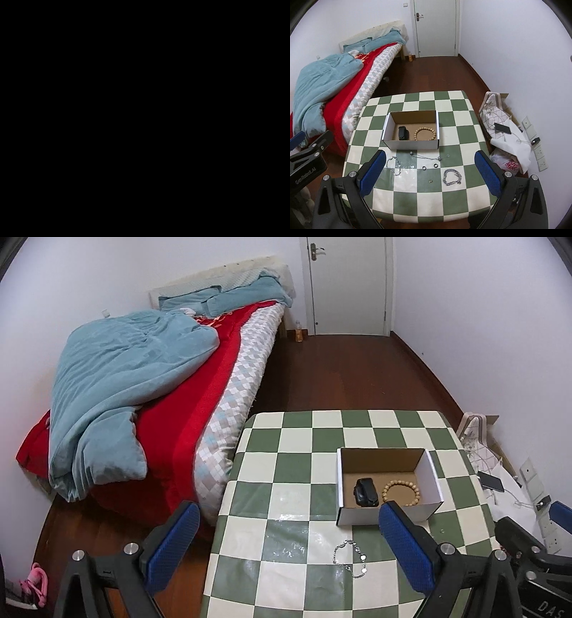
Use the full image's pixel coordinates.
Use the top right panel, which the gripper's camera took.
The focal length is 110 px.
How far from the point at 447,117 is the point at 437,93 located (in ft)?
0.55

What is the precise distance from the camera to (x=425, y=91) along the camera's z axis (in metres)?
1.34

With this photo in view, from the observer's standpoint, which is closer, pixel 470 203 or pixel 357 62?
pixel 470 203

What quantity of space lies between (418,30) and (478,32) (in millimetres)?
1225

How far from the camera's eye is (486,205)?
8.64 inches

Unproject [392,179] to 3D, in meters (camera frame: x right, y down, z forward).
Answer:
(-0.126, 0.213, 0.296)

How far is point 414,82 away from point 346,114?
1.14 metres

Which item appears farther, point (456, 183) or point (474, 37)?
point (474, 37)

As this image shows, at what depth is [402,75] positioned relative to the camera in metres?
1.66

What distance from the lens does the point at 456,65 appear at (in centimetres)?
188.2

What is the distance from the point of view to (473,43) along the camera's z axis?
137.8 centimetres

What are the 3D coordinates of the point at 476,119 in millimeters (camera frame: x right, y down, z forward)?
(203, 19, 454)

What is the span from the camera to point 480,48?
4.007ft

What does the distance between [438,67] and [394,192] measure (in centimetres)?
191.3

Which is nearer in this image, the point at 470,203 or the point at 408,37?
the point at 470,203

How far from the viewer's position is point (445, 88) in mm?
1371

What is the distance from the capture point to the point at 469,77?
5.185 feet

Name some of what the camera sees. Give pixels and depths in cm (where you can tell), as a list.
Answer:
- tiny stud [430,181]: 29.4 cm
- charm bracelet [395,165]
- wooden bead bracelet [425,134]
- thin chain [426,156]
- checkered bench [448,208]: 23.1 cm
- black band [403,133]
